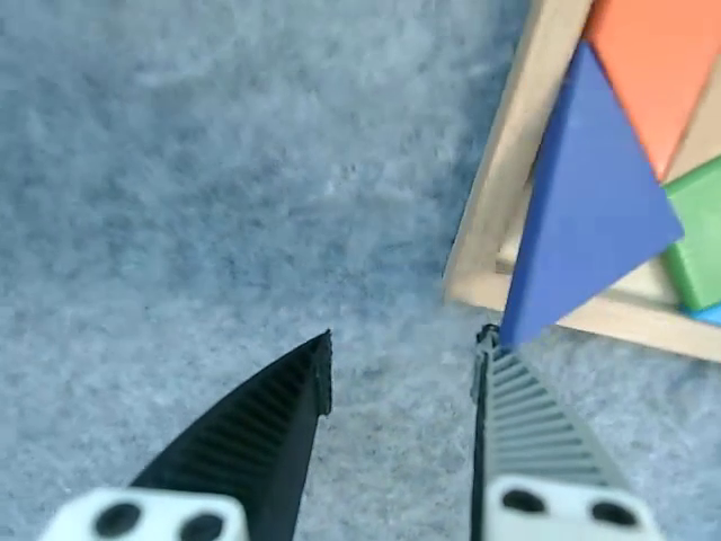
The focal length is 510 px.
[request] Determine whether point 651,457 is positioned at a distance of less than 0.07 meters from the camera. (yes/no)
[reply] No.
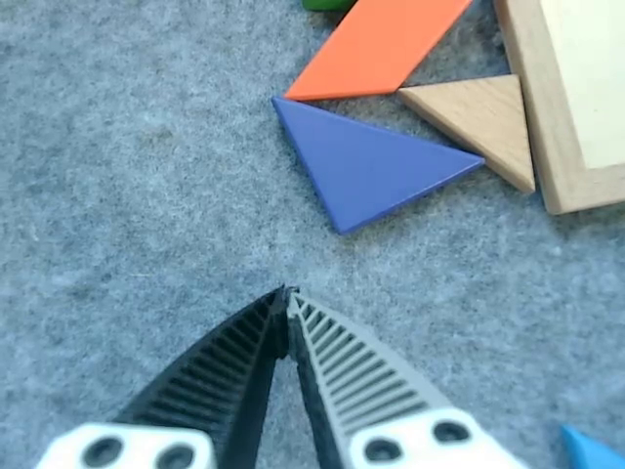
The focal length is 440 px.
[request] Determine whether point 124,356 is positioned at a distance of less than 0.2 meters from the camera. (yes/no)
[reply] Yes.
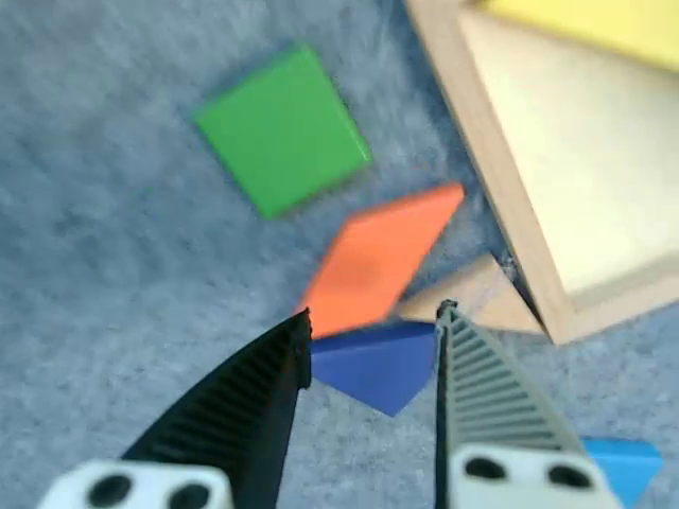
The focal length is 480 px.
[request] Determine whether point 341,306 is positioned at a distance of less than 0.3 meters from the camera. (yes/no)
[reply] Yes.
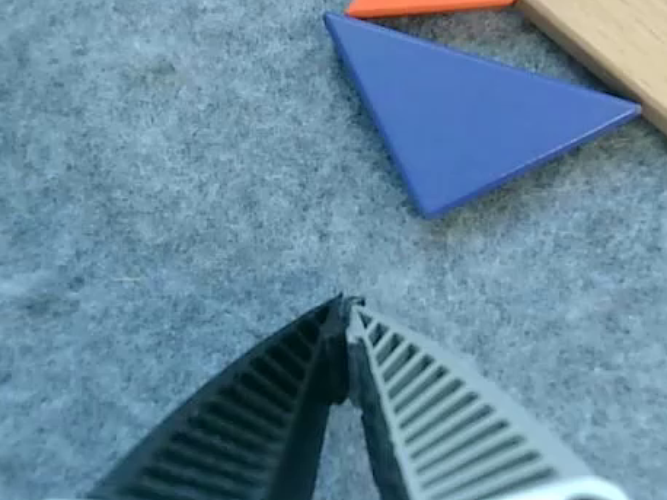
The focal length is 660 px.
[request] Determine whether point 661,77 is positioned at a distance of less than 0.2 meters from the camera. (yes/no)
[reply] Yes.
